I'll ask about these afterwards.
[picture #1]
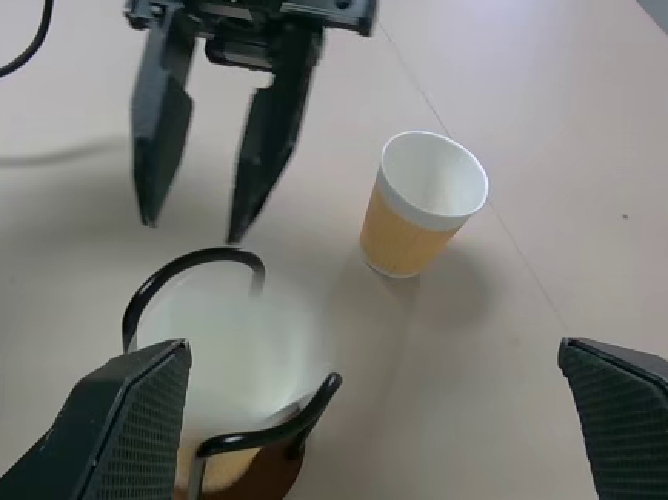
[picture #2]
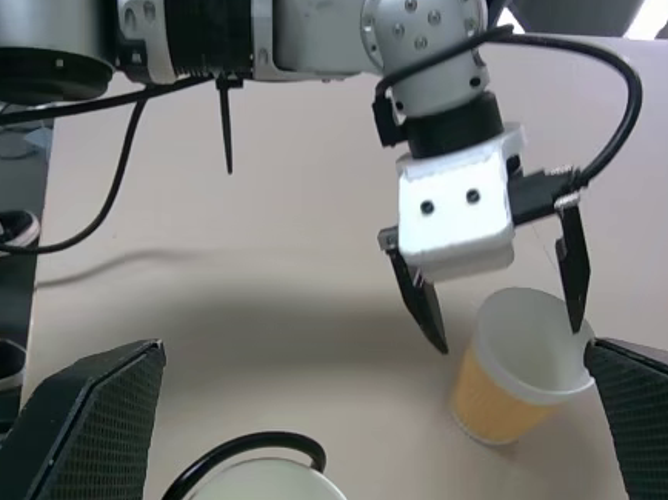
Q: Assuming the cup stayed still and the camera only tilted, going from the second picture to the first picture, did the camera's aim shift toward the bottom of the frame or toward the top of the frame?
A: Toward the bottom of the frame
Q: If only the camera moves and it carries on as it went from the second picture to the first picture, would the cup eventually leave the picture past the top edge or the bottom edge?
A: The top edge
